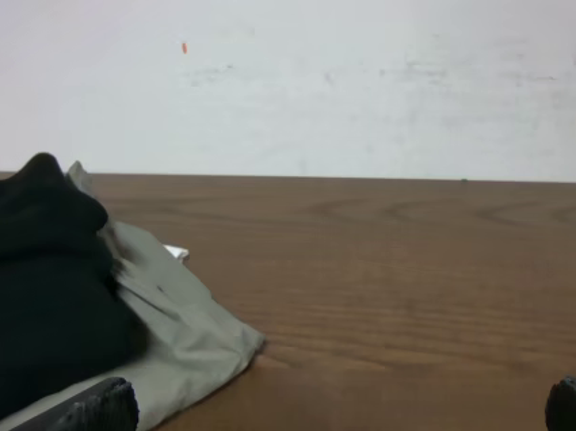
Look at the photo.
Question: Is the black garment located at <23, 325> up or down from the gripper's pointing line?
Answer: down

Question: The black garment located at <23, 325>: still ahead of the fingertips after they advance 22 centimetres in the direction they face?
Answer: no

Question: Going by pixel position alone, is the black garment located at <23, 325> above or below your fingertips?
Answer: above

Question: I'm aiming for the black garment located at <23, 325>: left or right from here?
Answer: left

